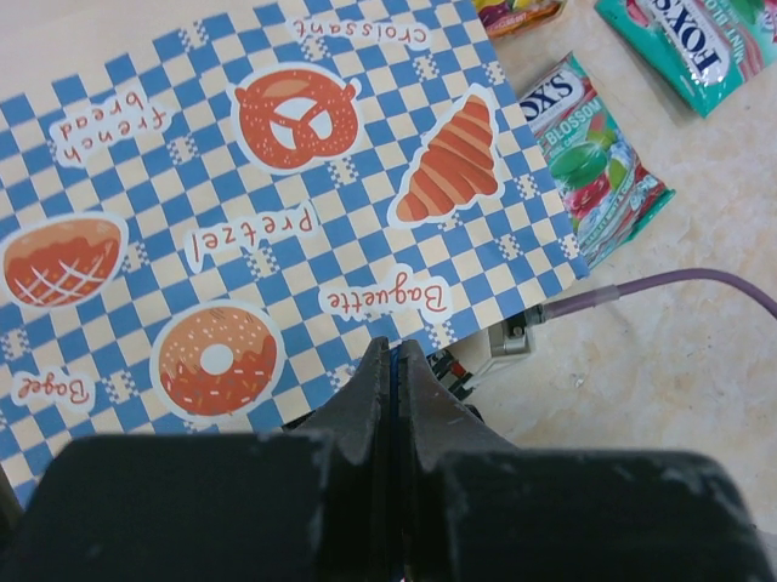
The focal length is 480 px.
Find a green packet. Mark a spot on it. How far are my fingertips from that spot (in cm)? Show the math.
Where the fingertips would meet: at (387, 350), depth ~ 14.9 cm
Green packet: at (611, 197), depth ~ 37.3 cm
Forward = object depth - fingertip depth = 37.3 - 14.9 = 22.4 cm
Right of the fingertips ~ 17.8 cm
Down from the fingertips ~ -9.1 cm
Distance = sqrt(forward**2 + right**2 + down**2) = sqrt(22.4**2 + 17.8**2 + (-9.1)**2) = 30.0 cm
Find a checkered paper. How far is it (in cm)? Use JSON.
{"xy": [196, 187], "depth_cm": 20.3}
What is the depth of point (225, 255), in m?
0.20
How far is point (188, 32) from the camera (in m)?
0.23
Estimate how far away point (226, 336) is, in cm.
19.9
